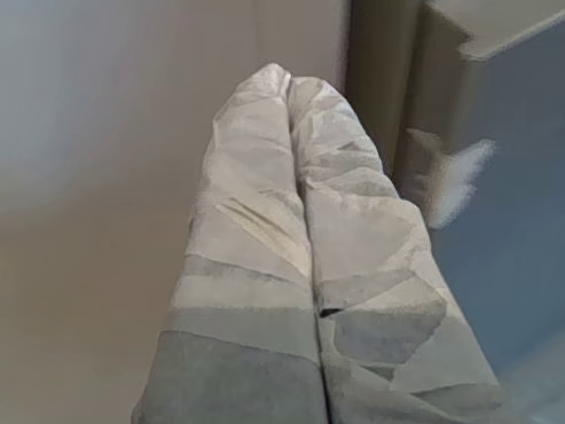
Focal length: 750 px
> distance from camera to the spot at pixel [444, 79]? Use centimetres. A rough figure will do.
Roughly 52 cm.
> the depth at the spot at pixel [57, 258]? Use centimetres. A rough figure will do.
Roughly 53 cm.
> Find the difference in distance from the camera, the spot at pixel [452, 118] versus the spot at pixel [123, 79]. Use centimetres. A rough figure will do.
Roughly 9 cm.
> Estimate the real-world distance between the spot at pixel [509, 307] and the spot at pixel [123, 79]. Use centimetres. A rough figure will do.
Roughly 65 cm.
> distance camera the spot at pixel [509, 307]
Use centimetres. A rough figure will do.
Roughly 94 cm.
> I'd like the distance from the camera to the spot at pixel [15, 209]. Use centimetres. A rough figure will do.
Roughly 47 cm.
